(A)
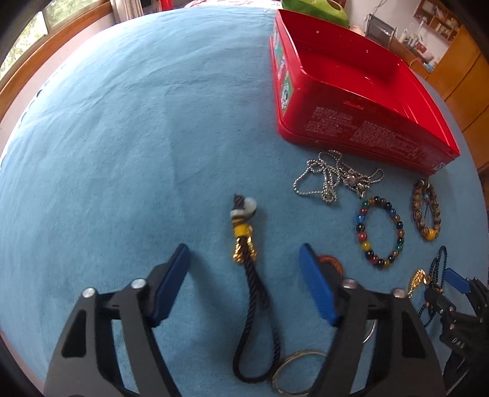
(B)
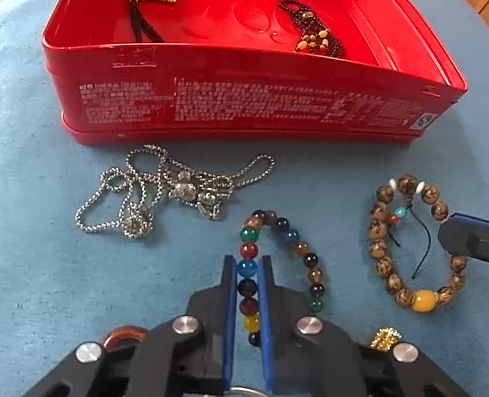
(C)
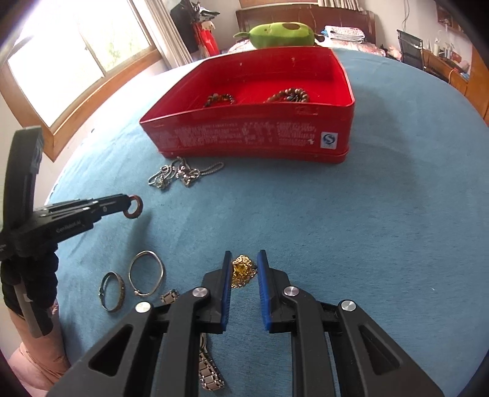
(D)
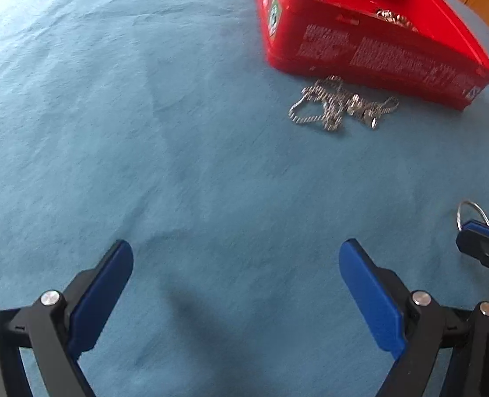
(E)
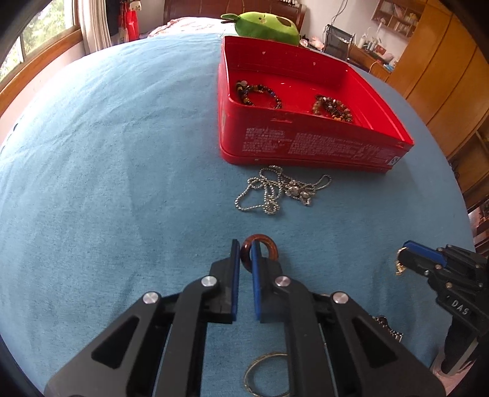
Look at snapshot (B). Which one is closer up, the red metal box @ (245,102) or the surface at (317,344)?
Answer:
surface at (317,344)
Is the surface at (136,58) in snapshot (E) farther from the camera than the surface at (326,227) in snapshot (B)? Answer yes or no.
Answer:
Yes
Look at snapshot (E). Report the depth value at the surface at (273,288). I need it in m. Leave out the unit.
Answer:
0.071
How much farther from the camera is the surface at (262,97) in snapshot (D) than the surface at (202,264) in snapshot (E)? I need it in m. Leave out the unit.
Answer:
0.044
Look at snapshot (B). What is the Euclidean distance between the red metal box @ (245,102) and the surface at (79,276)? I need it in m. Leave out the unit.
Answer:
0.115
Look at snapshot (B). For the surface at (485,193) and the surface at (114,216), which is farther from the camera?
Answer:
surface at (485,193)
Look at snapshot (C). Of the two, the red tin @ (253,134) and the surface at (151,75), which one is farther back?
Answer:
surface at (151,75)
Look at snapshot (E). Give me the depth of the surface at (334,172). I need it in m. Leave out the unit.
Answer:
0.199
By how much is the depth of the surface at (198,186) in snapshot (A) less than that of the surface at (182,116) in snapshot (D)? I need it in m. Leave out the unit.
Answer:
0.027
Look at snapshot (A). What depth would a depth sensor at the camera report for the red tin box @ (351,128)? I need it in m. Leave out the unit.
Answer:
0.127
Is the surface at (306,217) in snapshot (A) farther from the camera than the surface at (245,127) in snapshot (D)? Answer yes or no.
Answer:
No
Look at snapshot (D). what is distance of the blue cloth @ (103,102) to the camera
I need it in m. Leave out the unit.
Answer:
0.156
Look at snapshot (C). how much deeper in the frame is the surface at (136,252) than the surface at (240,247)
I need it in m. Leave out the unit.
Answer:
0.024
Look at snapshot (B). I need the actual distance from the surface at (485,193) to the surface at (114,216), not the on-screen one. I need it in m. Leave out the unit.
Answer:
0.303
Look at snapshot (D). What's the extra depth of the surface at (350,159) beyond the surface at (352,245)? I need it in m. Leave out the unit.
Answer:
0.063
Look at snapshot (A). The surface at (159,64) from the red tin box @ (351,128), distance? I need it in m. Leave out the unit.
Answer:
0.249
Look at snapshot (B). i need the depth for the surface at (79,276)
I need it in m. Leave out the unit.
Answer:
0.128
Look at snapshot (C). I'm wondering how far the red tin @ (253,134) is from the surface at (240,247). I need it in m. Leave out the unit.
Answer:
0.108
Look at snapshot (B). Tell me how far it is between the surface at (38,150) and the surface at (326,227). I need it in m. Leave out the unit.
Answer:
0.168
